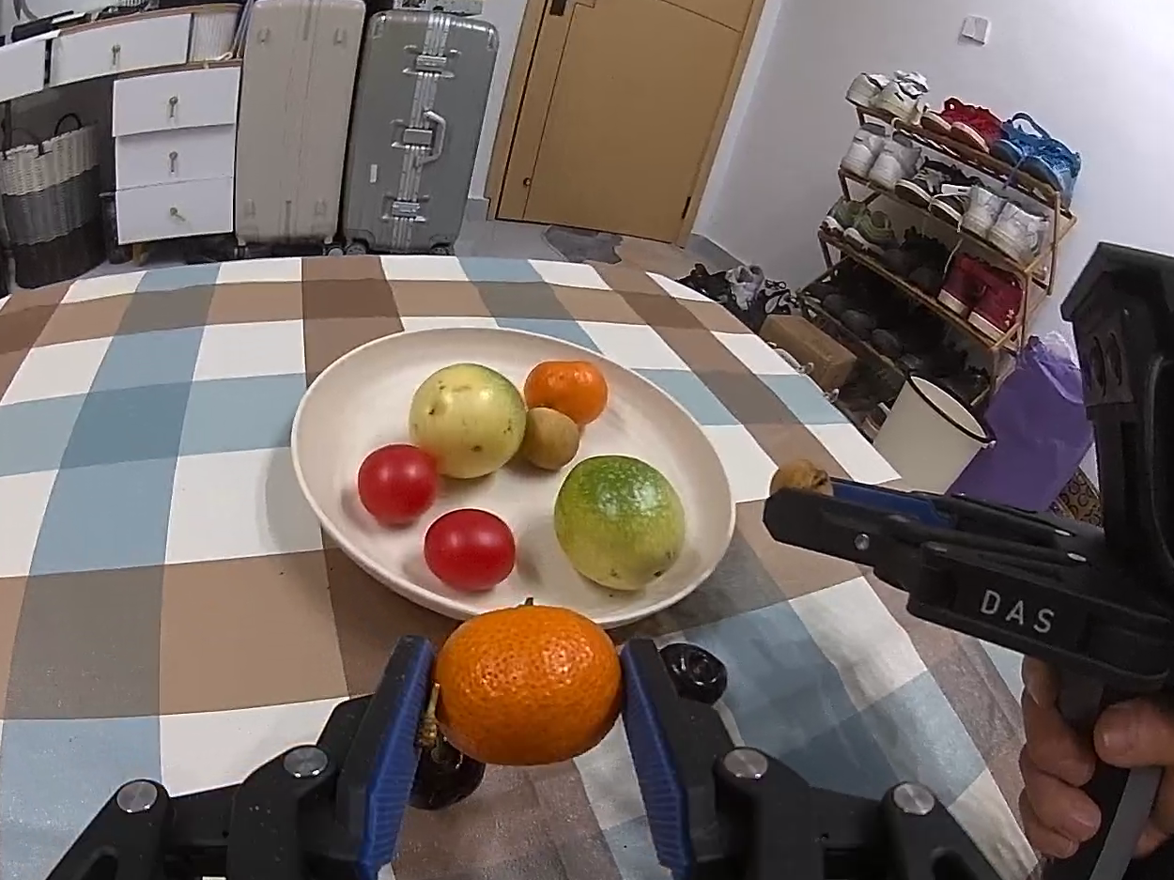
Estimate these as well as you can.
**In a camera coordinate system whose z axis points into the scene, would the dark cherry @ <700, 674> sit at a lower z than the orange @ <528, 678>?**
no

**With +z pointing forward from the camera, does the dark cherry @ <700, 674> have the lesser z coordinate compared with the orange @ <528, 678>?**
no

